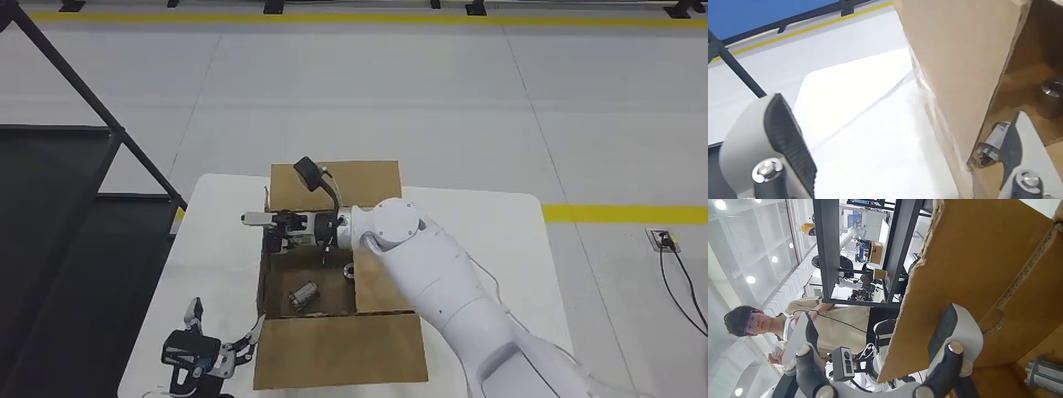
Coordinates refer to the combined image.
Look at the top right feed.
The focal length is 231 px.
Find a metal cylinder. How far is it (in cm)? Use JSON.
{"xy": [1054, 98], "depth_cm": 32.0}
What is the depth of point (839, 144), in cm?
42.1
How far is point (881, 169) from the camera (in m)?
0.369
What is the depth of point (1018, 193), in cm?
8.1
